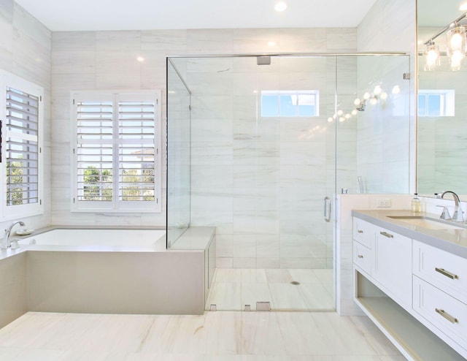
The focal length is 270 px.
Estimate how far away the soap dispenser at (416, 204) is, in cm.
212.3
